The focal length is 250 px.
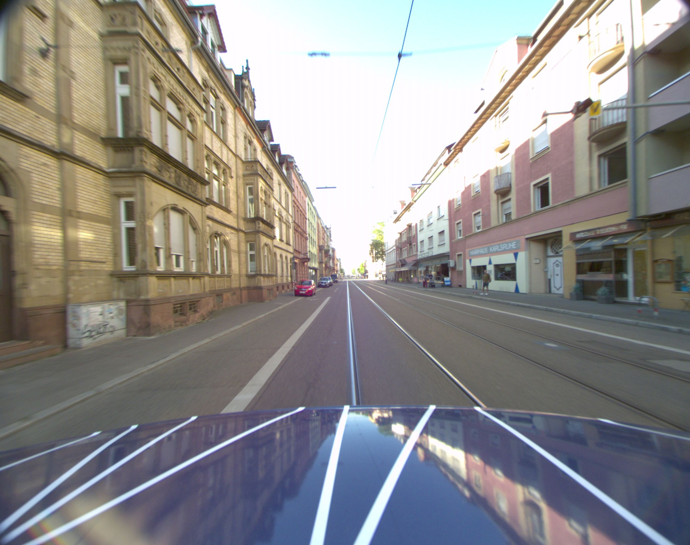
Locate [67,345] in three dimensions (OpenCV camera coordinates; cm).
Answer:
(-633, 168, 580)

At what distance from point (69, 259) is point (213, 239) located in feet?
23.0

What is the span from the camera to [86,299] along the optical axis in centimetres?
642

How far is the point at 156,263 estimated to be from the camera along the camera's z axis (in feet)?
26.1

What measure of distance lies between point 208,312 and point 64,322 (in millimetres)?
4261

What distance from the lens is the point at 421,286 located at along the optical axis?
31.6 m

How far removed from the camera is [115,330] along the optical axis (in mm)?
6678

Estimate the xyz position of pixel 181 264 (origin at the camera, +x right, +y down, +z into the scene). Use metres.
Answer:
(-5.80, -0.26, 9.05)

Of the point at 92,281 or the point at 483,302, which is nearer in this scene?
the point at 92,281

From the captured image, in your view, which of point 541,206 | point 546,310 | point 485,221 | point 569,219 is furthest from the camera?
point 485,221

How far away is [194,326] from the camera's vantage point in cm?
902

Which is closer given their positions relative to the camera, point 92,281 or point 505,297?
point 92,281

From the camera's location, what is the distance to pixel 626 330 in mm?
7235

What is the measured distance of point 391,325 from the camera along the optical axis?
839cm

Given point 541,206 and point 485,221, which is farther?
point 485,221

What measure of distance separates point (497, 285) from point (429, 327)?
14076mm

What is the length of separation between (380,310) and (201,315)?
7403 mm

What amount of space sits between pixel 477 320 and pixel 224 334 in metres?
8.49

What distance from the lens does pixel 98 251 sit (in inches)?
268

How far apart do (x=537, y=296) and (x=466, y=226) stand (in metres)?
10.6

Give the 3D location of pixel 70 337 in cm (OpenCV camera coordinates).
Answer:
(-628, 148, 582)

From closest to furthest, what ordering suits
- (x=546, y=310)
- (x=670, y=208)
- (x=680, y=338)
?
(x=680, y=338) < (x=670, y=208) < (x=546, y=310)

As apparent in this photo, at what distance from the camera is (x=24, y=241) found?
17.7ft
